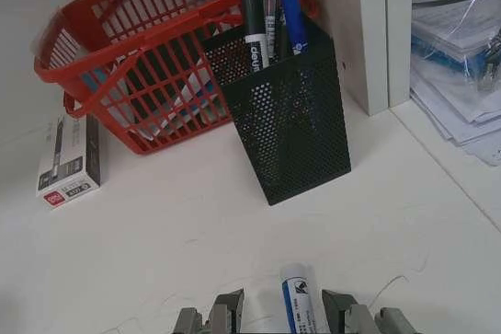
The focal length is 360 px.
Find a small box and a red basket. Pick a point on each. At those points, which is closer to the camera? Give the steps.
Small box: at (64, 162), depth ≈ 37.7 cm
Red basket: at (125, 79), depth ≈ 30.0 cm
Depths: 30.0 < 37.7
Closer to the camera: red basket
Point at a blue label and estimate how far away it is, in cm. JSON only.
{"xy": [301, 301], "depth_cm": 21.9}
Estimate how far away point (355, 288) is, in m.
0.229
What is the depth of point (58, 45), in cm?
35.4
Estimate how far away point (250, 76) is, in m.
0.207
